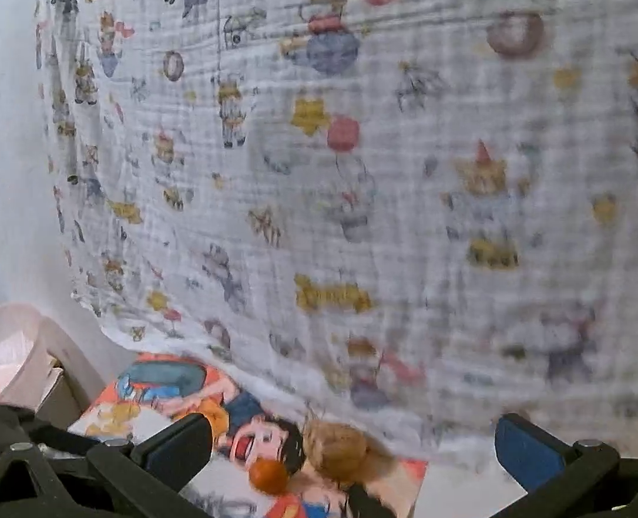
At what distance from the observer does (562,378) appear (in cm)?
27.5

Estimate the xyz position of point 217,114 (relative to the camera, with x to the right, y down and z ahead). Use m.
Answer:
(-0.091, -0.129, 0.370)

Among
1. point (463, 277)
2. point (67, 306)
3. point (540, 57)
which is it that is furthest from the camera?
point (67, 306)

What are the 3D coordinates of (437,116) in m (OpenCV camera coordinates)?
(0.075, -0.095, 0.270)

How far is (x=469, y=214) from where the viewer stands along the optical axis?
0.915ft

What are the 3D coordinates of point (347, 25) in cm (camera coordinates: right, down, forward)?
(1.7, -16.8, 28.2)

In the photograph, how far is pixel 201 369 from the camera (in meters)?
0.488

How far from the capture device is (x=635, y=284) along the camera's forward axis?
0.226 metres

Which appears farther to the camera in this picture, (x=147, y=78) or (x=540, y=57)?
(x=147, y=78)

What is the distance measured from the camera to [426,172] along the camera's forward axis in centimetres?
28.6

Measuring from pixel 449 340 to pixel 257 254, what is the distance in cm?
18.2

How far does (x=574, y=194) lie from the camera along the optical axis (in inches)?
9.25

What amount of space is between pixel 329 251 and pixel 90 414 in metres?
0.337

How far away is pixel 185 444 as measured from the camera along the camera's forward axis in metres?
0.104

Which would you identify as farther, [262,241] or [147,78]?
[147,78]

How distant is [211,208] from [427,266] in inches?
8.38

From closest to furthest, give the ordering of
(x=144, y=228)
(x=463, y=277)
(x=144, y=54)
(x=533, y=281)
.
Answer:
(x=533, y=281) → (x=463, y=277) → (x=144, y=54) → (x=144, y=228)

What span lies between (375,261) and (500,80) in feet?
0.525

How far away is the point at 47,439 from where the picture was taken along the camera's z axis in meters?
0.266

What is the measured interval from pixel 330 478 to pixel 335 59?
345 millimetres

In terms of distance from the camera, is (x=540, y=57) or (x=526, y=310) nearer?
(x=540, y=57)

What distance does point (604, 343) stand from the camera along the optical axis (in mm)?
249

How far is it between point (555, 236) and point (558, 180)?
3.6 cm
